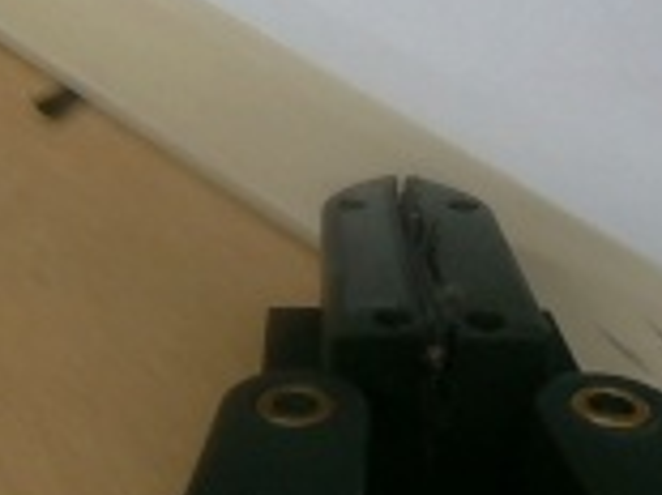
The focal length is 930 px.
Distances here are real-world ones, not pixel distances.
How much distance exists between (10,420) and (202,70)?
6.4 cm

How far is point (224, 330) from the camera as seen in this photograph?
117mm

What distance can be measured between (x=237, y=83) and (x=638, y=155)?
6.8 centimetres

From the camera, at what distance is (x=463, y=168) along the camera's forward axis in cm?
14.9

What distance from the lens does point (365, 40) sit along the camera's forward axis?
16.4 cm

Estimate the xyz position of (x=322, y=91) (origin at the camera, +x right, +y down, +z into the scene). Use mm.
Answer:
(-1, -26, 155)

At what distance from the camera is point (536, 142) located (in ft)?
0.511

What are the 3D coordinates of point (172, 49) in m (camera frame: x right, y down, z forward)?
(-0.026, -0.032, 0.149)

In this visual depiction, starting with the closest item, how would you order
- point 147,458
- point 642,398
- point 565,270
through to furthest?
point 642,398 → point 147,458 → point 565,270

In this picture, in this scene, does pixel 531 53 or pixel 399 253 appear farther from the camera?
pixel 531 53

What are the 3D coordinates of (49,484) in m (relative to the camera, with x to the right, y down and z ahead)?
(-0.031, 0.026, 0.102)

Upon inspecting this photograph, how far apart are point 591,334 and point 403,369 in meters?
0.055

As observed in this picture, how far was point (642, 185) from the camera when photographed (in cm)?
15.3

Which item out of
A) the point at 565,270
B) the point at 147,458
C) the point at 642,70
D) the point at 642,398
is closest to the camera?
the point at 642,398

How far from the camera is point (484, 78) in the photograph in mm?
161

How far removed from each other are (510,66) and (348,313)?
0.096 meters

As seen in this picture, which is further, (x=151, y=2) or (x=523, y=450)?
(x=151, y=2)

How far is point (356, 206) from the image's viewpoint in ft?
0.324

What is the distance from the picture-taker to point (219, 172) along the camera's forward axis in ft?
0.435

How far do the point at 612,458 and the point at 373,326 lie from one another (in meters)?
0.022

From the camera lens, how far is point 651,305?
13.1 centimetres

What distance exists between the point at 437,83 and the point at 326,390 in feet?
0.323

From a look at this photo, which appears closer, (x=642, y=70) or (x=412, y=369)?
(x=412, y=369)
